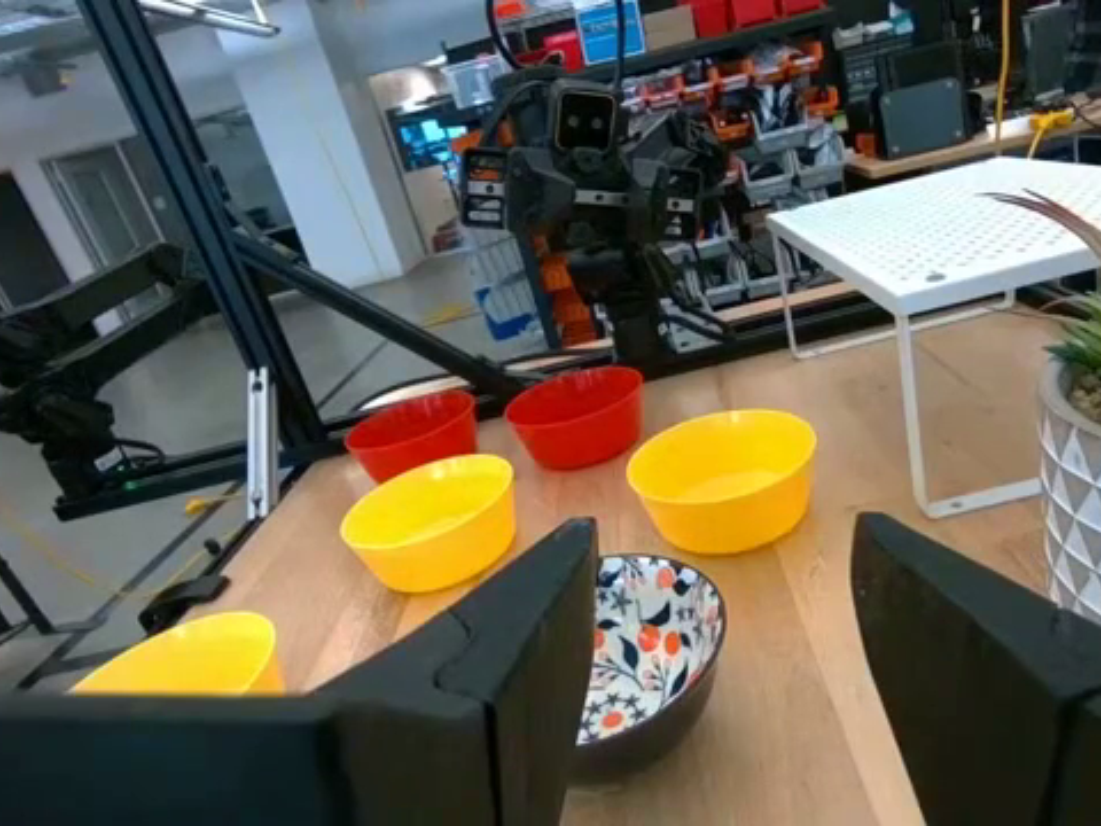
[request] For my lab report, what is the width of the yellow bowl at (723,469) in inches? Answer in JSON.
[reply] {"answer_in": 4.4}
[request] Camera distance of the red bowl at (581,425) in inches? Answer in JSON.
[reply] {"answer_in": 23.1}
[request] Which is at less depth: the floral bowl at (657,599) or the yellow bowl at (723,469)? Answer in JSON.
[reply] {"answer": "floral bowl"}
